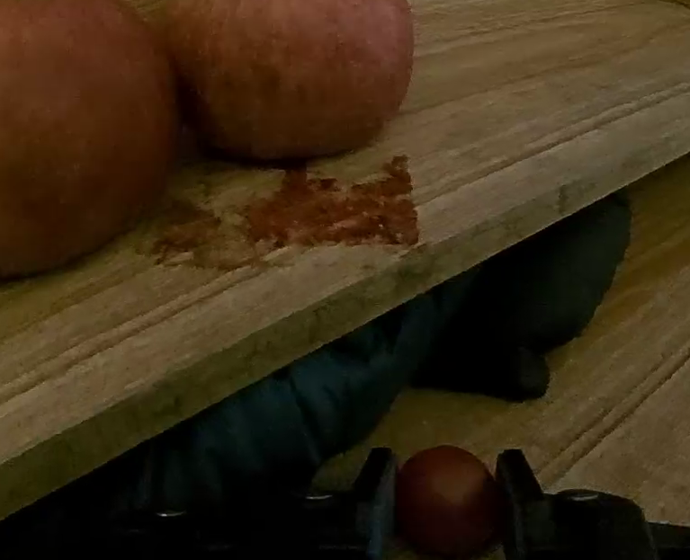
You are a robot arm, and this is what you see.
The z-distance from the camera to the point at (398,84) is 164mm.
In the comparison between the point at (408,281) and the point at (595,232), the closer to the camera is the point at (408,281).
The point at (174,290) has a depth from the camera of 130mm.
